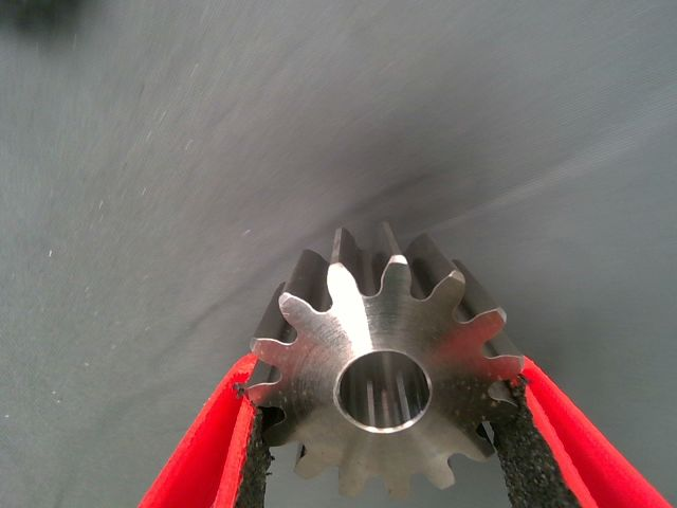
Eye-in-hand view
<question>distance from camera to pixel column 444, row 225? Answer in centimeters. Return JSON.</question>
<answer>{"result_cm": 13.5}</answer>
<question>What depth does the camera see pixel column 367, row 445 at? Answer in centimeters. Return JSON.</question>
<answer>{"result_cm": 7.3}</answer>
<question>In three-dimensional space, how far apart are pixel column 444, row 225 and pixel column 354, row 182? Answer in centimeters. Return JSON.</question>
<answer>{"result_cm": 3.3}</answer>
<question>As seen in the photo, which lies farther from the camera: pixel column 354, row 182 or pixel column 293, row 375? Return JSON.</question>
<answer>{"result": "pixel column 354, row 182"}</answer>
